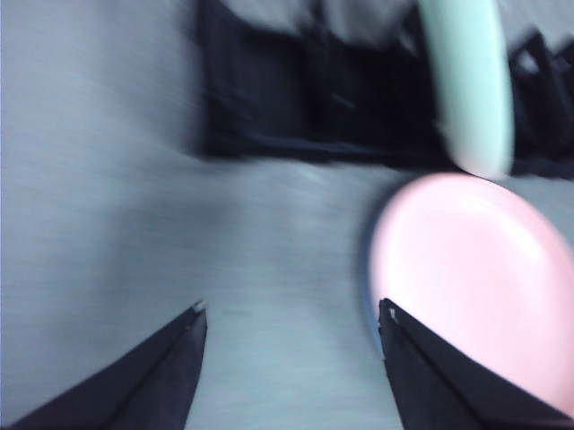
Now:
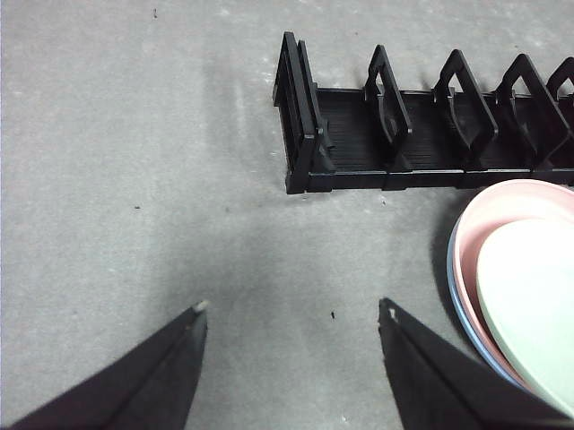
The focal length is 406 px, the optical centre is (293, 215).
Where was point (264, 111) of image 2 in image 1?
[182, 51]
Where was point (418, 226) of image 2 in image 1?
[350, 212]
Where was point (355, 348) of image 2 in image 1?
[260, 354]
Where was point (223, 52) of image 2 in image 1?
out of view
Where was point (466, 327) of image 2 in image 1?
hidden
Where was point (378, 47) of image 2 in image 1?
out of view
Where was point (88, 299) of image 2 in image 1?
out of view
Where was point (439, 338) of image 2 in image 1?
on the gripper
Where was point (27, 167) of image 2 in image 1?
out of view
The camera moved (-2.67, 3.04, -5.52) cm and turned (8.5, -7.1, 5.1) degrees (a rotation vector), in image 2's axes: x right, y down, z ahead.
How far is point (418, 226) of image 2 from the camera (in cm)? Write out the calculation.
In image 1: (350, 212)
Lens distortion: small
Without the rotation = (350, 212) rotated by (-8.5, 7.1, -5.1) degrees = (406, 266)
Parallax in y = 266 - 226 = 40 px
Pixels from centre = 266 - 215 = 51 px
Depth = (focal length × move down - pixels from centre × move ahead) / parallax = (406 × 3.04 - 51 × (-5.52)) / 40 = (1234.24 - (-281.52)) / 40 = 1515.76 / 40 = 37.9 cm
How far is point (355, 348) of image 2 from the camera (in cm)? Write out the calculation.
In image 1: (260, 354)
Lens distortion: small
Without the rotation = (260, 354) rotated by (-8.5, 7.1, -5.1) degrees = (326, 426)
Parallax in y = 426 - 348 = 78 px
Pixels from centre = 426 - 215 = 211 px
Depth = (focal length × move down - pixels from centre × move ahead) / parallax = (406 × 3.04 - 211 × (-5.52)) / 78 = (1234.24 - (-1164.72)) / 78 = 2398.96 / 78 = 30.8 cm
